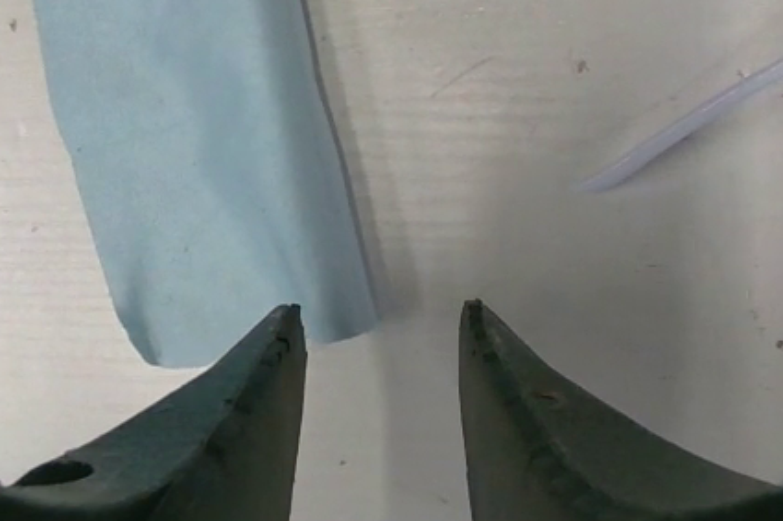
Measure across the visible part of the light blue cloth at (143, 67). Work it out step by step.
Physical size ≈ 6.3 cm
Edges: (48, 85), (308, 38)
Size in pixels = √((308 - 48)² + (85 - 38)²) = 264 px
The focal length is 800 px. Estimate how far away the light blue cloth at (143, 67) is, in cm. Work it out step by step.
Distance from the camera = focal length · physical size / size in pixels = 800 · 6.3 / 264 = 19.1 cm
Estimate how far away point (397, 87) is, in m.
0.175
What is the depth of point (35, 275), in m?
0.190
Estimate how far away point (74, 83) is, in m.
0.186
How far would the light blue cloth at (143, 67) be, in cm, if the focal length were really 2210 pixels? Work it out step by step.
Distance from the camera = focal length · physical size / size in pixels = 2210 · 6.3 / 264 = 52.7 cm
